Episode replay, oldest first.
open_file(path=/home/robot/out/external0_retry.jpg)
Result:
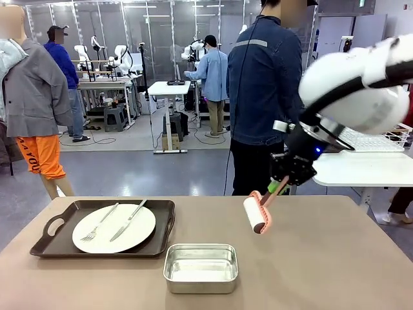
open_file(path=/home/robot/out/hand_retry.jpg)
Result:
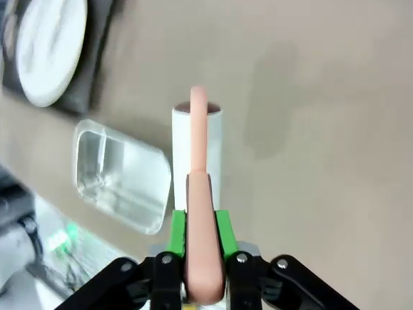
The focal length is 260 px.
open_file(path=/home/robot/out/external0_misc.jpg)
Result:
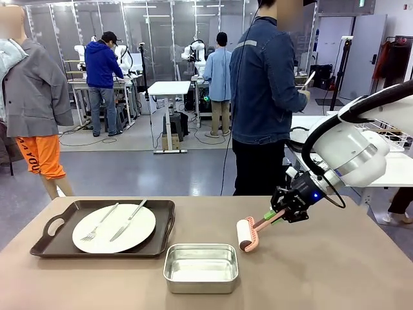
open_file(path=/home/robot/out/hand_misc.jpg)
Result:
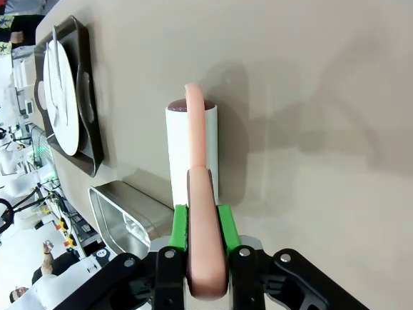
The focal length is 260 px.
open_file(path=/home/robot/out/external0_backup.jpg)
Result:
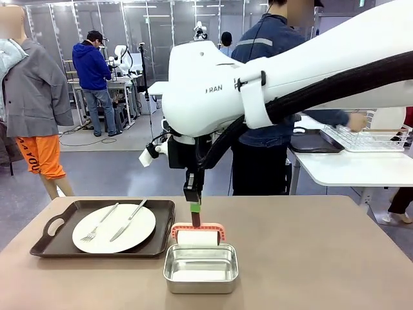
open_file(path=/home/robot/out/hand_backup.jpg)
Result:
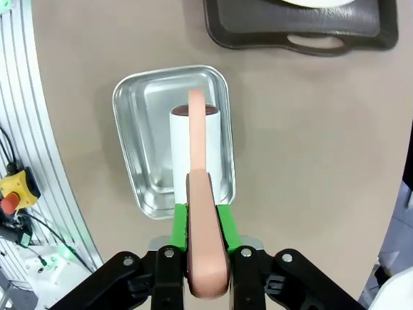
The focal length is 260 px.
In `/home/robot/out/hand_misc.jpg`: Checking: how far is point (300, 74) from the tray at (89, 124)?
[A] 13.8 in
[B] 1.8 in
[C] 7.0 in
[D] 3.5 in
A
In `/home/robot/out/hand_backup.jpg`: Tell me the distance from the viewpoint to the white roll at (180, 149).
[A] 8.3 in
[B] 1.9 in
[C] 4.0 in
A
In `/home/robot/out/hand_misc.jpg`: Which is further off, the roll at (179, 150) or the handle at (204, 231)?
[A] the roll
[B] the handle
A
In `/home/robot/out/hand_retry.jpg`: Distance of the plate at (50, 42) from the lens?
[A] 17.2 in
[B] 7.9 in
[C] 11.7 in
A
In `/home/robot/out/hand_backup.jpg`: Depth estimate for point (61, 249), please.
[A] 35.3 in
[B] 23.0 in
B
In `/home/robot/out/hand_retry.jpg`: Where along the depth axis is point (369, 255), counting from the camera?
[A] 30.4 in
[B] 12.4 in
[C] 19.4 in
B
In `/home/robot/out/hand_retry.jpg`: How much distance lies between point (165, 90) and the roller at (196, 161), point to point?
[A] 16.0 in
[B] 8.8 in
B
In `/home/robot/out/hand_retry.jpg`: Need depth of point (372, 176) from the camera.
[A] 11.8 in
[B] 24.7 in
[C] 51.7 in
A
